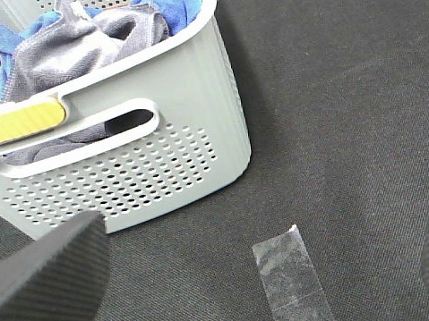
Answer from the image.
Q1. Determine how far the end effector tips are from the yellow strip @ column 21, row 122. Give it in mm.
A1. It's 227 millimeters.

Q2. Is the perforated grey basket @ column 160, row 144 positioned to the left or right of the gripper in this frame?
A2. Left!

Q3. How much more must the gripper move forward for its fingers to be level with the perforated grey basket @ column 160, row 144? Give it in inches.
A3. That'd be 8.8 inches.

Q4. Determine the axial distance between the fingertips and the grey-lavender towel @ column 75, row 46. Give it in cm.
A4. Around 32.5 centimeters forward.

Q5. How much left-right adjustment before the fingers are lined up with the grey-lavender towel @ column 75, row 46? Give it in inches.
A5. 7.0 inches to the left, roughly.

